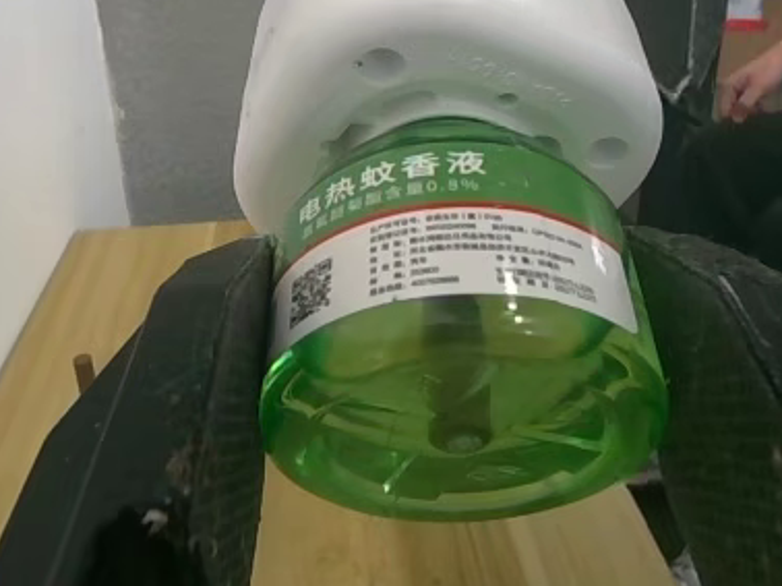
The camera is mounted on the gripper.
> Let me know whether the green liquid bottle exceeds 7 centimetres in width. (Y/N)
N
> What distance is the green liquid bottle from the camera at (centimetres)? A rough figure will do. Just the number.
7
